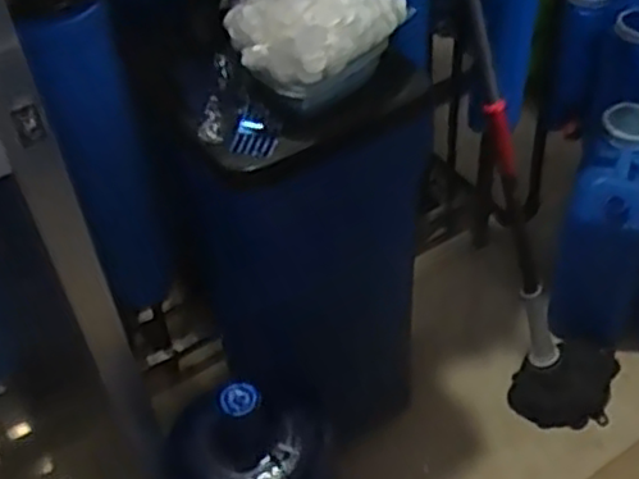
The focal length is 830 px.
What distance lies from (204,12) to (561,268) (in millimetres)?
846

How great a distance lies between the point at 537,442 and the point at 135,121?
96.8 centimetres

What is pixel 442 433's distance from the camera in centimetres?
167.4

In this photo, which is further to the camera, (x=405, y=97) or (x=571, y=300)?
(x=571, y=300)

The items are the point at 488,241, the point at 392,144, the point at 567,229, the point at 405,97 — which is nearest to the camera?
the point at 405,97

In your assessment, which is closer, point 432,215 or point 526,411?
point 526,411

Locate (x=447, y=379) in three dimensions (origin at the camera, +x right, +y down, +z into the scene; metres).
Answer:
(0.269, 0.295, 1.718)

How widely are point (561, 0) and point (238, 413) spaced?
96.4 centimetres

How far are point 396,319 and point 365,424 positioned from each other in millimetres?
236

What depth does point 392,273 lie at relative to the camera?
1526 mm

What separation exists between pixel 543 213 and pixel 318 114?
2.966 feet

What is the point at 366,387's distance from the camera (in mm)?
1634

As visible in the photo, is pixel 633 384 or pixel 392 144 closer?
pixel 392 144

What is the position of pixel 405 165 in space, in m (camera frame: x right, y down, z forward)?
(0.142, -0.121, 1.355)

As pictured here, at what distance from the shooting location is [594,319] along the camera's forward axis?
1568 millimetres

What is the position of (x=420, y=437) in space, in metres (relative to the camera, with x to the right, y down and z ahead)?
(0.211, 0.411, 1.706)

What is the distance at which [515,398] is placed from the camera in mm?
1582

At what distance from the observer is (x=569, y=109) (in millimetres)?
2045

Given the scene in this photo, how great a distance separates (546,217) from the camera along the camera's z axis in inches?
70.13

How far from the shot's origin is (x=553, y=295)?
158.4 centimetres

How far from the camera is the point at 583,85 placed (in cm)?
197.3

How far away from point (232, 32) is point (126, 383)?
579 millimetres

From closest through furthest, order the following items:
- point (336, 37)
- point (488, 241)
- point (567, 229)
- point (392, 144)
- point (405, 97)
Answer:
point (336, 37)
point (405, 97)
point (392, 144)
point (567, 229)
point (488, 241)
